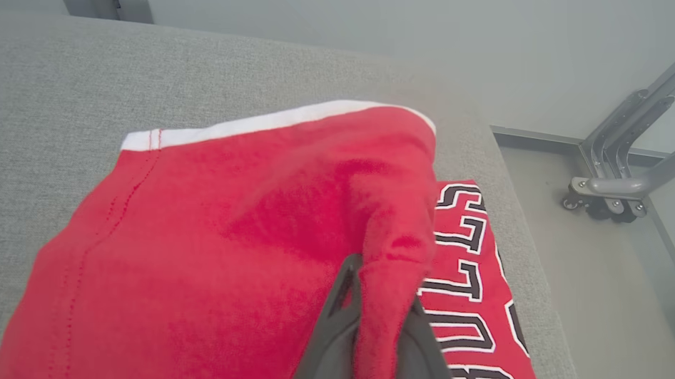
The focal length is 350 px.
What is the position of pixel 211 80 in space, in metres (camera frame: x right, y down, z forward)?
(-0.100, -0.086, 0.304)

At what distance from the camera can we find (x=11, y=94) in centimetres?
27.7

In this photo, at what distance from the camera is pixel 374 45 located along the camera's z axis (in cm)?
60.2

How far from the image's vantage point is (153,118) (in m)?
0.271

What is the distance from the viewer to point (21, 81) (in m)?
0.286

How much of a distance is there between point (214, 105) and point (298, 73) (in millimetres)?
76

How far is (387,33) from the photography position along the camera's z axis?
0.588 metres

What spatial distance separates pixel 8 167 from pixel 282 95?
0.186 meters

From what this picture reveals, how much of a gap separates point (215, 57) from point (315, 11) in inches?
12.44

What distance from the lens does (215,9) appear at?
57.7 centimetres

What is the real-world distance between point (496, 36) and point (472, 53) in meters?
0.043

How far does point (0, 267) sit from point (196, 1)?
49.7 centimetres

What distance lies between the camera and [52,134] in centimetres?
25.3

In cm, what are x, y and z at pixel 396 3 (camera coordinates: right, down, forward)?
(8.9, -27.7, 55.3)

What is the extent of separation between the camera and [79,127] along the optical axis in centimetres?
25.9

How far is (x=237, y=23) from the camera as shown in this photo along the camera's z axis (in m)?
0.593

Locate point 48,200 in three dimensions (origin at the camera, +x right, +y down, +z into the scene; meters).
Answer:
(-0.168, 0.007, 0.218)
